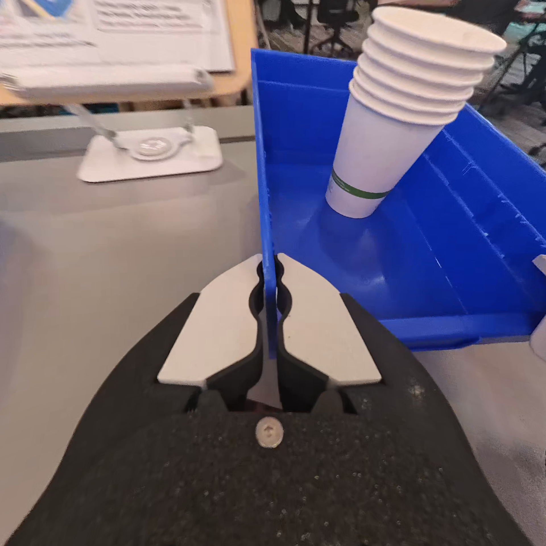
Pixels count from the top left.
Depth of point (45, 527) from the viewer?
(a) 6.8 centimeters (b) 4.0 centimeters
b
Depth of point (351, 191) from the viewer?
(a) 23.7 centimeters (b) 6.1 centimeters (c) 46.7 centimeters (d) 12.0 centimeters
a
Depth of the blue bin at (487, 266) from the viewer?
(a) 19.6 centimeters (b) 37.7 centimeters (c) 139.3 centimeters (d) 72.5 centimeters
a
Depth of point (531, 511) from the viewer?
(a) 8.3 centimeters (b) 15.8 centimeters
b
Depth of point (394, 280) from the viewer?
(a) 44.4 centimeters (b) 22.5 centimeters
b
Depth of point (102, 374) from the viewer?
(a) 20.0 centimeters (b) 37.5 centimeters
a
